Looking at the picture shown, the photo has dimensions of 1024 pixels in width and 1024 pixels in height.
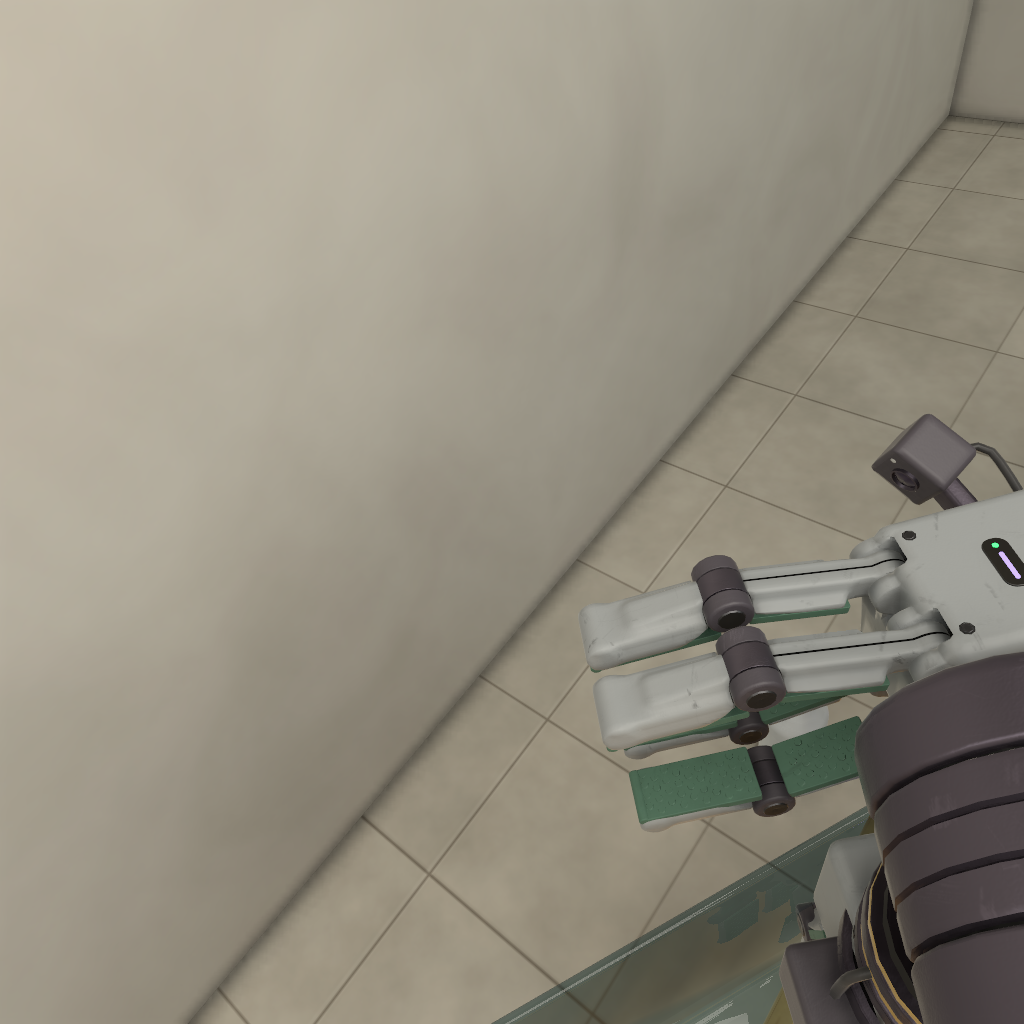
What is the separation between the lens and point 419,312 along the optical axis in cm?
94.5

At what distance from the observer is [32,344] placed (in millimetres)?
626

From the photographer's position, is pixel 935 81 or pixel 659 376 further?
pixel 935 81

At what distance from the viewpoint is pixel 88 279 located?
2.099 ft

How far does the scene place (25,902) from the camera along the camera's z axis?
0.827 metres

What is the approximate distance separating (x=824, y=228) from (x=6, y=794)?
191.7cm

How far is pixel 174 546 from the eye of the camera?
80.2cm

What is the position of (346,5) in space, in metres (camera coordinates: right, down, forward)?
(-0.150, -0.460, 0.723)

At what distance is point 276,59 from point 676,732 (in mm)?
690

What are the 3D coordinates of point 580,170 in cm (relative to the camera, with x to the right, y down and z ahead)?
(9.3, -46.4, 108.1)

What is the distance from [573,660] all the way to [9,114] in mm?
1097

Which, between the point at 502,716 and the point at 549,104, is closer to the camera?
the point at 549,104

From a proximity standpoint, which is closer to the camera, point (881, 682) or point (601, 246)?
point (881, 682)

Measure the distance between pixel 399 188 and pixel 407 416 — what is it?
0.271 m

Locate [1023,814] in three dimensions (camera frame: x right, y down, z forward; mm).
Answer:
(97, 57, 151)

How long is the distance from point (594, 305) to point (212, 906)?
3.339ft

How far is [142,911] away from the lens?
3.176 feet

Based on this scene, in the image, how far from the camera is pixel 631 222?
122.9 cm

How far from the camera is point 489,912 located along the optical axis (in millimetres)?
1152

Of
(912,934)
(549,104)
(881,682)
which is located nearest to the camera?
(912,934)

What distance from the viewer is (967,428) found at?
1.565 metres

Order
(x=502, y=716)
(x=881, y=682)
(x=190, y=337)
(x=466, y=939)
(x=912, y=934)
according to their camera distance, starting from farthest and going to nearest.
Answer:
(x=502, y=716) > (x=466, y=939) > (x=190, y=337) > (x=881, y=682) > (x=912, y=934)

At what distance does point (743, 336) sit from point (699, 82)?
0.636 meters
